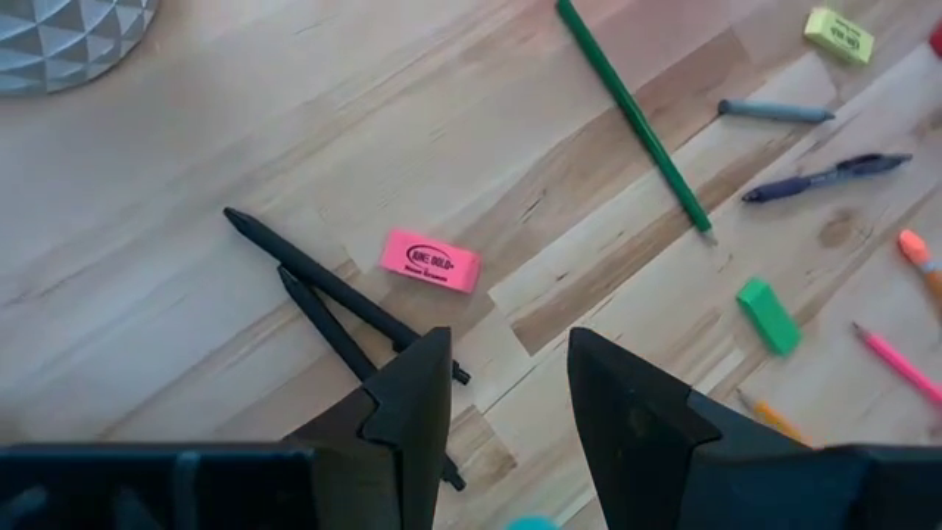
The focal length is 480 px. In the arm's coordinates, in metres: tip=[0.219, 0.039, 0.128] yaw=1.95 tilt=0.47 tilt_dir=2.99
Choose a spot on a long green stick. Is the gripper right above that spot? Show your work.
Long green stick: pixel (674, 181)
Where the gripper would land: (426, 319)
Error right in the image ≈ 0.150 m
Error up in the image ≈ 0.080 m
Image right, in the arm's axes = (cos(yaw), sin(yaw)) = (cos(1.95), sin(1.95)) = (-0.370, 0.929)
Image up, in the arm's axes = (-sin(yaw), cos(yaw)) = (-0.929, -0.370)
Move = error right × image right + error up × image up = 0.150 × (-0.370, 0.929) + 0.080 × (-0.929, -0.370) = (-0.130, 0.110) m
Goal = tip + move = (0.219, 0.039) + (-0.130, 0.110) = (0.089, 0.149) m
Distance to move = √((-0.130)² + 0.110²) = 0.170 m
Lined up (within 0.02 m)? 0.170 ≥ 0.02, so no
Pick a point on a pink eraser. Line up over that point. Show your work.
Pink eraser: pixel (423, 258)
Where the gripper would land: (426, 319)
Error right in the image ≈ -0.002 m
Error up in the image ≈ 0.032 m
Image right, in the arm's axes = (cos(yaw), sin(yaw)) = (cos(1.95), sin(1.95)) = (-0.370, 0.929)
Image up, in the arm's axes = (-sin(yaw), cos(yaw)) = (-0.929, -0.370)
Move = error right × image right + error up × image up = -0.002 × (-0.370, 0.929) + 0.032 × (-0.929, -0.370) = (-0.029, -0.014) m
Goal = tip + move = (0.219, 0.039) + (-0.029, -0.014) = (0.190, 0.025) m
Distance to move = √((-0.029)² + (-0.014)²) = 0.032 m
Lined up already (within 0.02 m)? 0.032 ≥ 0.02, so no
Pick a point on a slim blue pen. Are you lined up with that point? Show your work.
Slim blue pen: pixel (864, 167)
Where the gripper would land: (426, 319)
Error right in the image ≈ 0.295 m
Error up in the image ≈ 0.098 m
Image right, in the arm's axes = (cos(yaw), sin(yaw)) = (cos(1.95), sin(1.95)) = (-0.370, 0.929)
Image up, in the arm's axes = (-sin(yaw), cos(yaw)) = (-0.929, -0.370)
Move = error right × image right + error up × image up = 0.295 × (-0.370, 0.929) + 0.098 × (-0.929, -0.370) = (-0.200, 0.238) m
Goal = tip + move = (0.219, 0.039) + (-0.200, 0.238) = (0.019, 0.277) m
Distance to move = √((-0.200)² + 0.238²) = 0.311 m
Lined up (within 0.02 m)? 0.311 ≥ 0.02, so no
